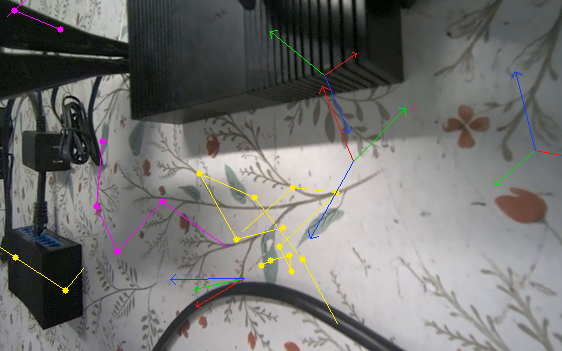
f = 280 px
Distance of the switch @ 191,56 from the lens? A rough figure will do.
13cm

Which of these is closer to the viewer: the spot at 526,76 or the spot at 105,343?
the spot at 526,76

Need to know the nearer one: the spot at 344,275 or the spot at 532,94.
the spot at 532,94

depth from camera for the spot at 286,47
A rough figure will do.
9cm

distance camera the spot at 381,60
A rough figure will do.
8cm

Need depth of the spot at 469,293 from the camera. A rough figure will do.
8cm

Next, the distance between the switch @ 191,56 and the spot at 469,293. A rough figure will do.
13cm

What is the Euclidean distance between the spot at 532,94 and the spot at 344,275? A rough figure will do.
9cm

